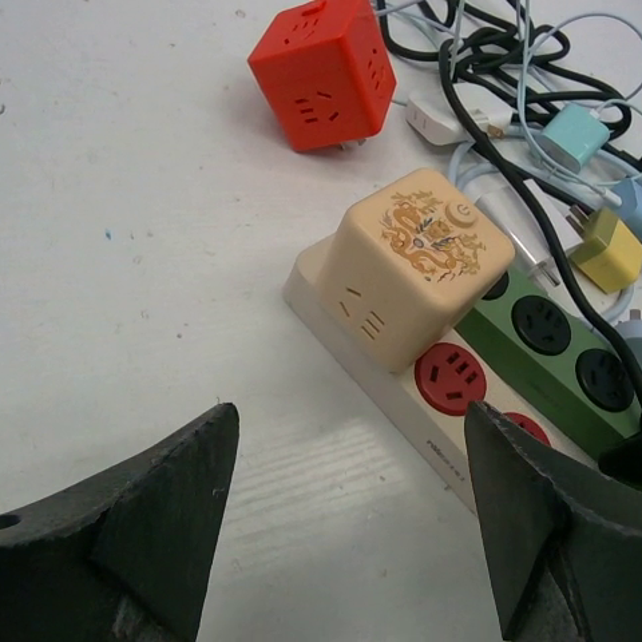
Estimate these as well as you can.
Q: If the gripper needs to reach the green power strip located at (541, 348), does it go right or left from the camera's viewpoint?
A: Right
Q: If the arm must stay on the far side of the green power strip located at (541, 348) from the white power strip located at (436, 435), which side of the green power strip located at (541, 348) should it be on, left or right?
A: Right
